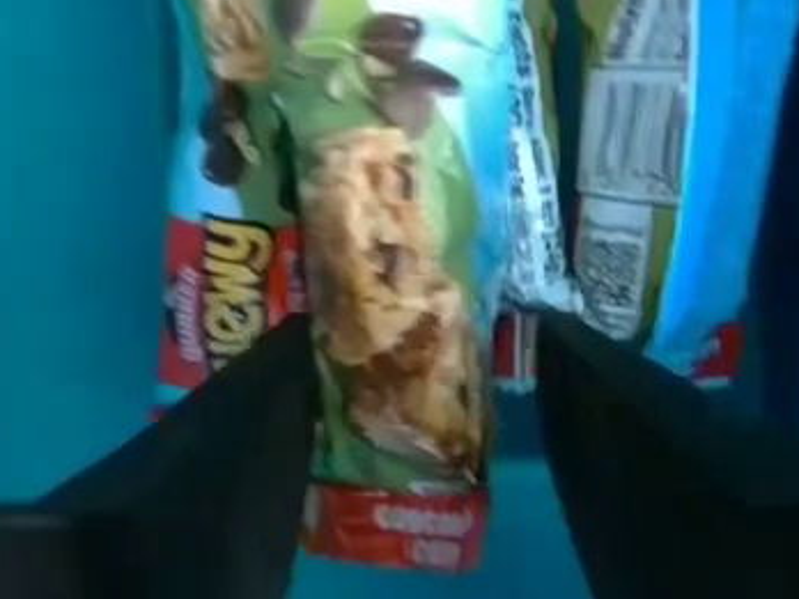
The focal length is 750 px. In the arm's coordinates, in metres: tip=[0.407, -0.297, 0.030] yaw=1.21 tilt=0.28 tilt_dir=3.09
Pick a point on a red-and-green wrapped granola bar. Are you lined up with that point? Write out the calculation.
Red-and-green wrapped granola bar: pixel (377, 260)
Spot straight below the gripper: (427, 339)
Offset right in the image ~ -0.007 m
Offset up in the image ~ 0.013 m
Image right, in the arm's axes = (cos(yaw), sin(yaw)) = (cos(1.21), sin(1.21)) = (0.353, 0.936)
Image up, in the arm's axes = (-sin(yaw), cos(yaw)) = (-0.936, 0.353)
Move = offset right * image right + offset up * image up = -0.007 * (0.353, 0.936) + 0.013 * (-0.936, 0.353) = (-0.015, -0.002) m
Goal = tip + move = (0.407, -0.297) + (-0.015, -0.002) = (0.392, -0.299) m
Distance to move = sqrt((-0.015)**2 + (-0.002)**2) = 0.015 m
Lined up (within 0.02 m)? 0.015 < 0.02, so yes
